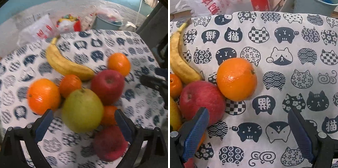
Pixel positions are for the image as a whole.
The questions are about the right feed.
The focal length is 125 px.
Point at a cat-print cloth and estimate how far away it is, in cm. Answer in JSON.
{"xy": [294, 78], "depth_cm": 21.0}
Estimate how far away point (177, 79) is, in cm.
19.5
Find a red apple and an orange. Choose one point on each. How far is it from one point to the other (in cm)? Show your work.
Red apple: pixel (202, 100), depth: about 15.2 cm
Orange: pixel (236, 79), depth: about 16.4 cm
Offset in the image plane: about 5.2 cm
Depth offset = 16.4 - 15.2 = 1.2 cm
Total distance = sqrt(offset in the image plane^2 + depth offset^2) = sqrt(5.2^2 + 1.2^2) = 5.3 cm
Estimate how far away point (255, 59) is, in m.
0.226
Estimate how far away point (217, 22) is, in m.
0.241
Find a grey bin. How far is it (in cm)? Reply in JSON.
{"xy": [314, 0], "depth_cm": 41.4}
